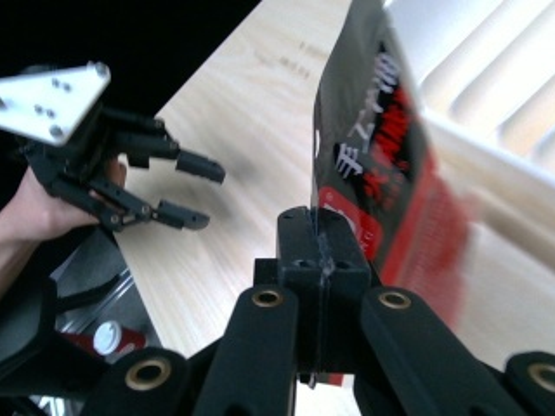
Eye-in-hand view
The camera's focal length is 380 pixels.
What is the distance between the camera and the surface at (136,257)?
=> 37.9 centimeters
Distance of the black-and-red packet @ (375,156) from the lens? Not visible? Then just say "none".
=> 12.0 centimeters
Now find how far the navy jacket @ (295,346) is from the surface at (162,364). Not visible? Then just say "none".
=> none
